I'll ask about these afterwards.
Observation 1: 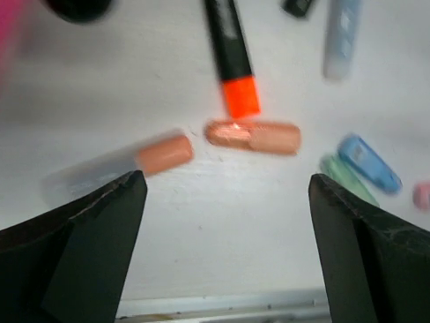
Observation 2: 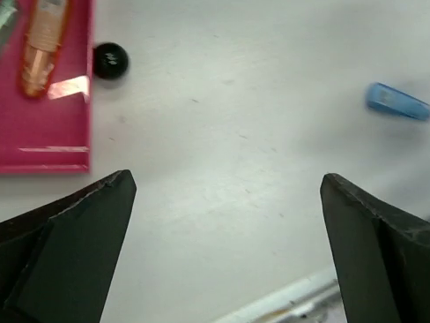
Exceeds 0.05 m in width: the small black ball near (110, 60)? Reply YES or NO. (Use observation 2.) NO
